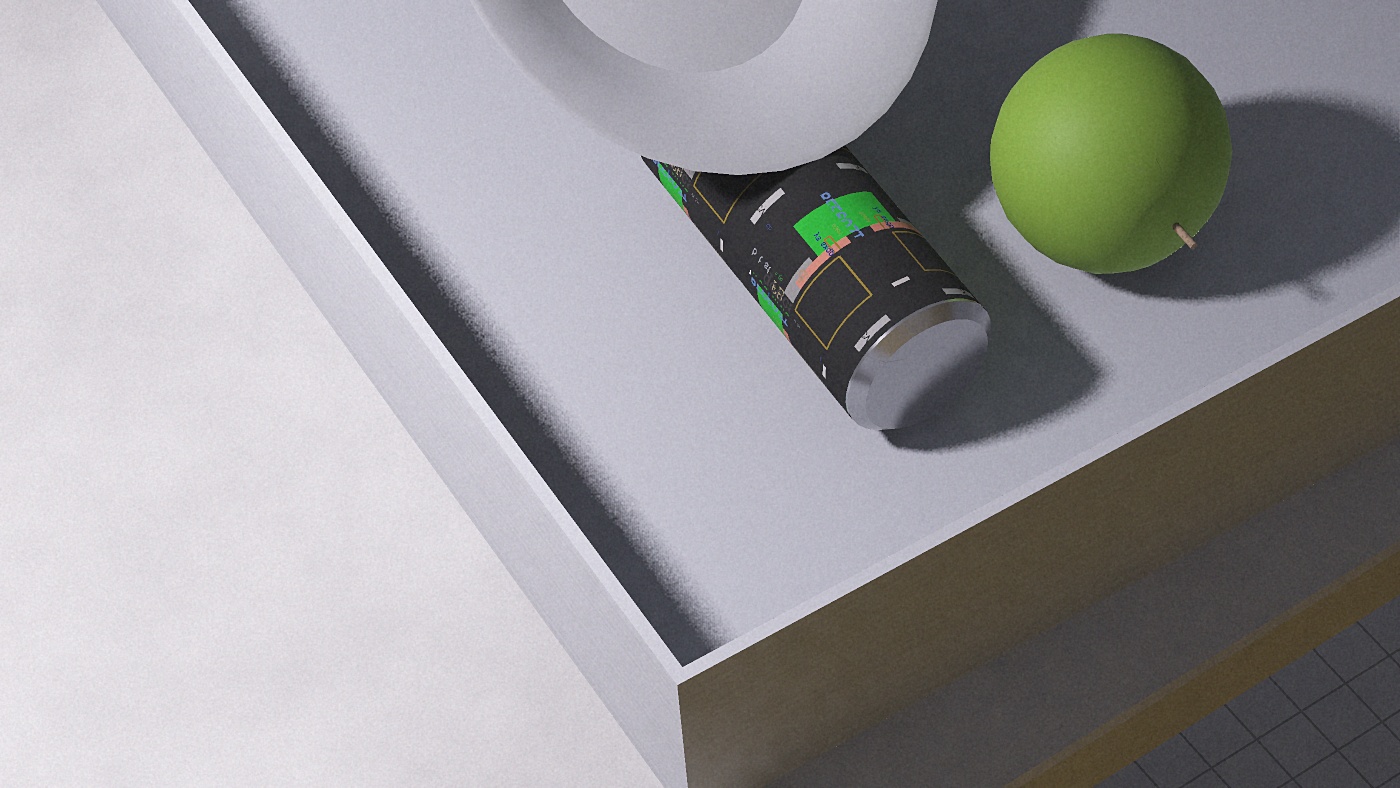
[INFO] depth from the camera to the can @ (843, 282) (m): 1.3
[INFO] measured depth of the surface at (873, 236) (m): 1.3
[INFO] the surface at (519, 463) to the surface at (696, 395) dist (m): 0.1
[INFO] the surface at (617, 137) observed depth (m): 1.3
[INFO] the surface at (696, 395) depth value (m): 1.3
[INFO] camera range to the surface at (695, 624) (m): 1.3
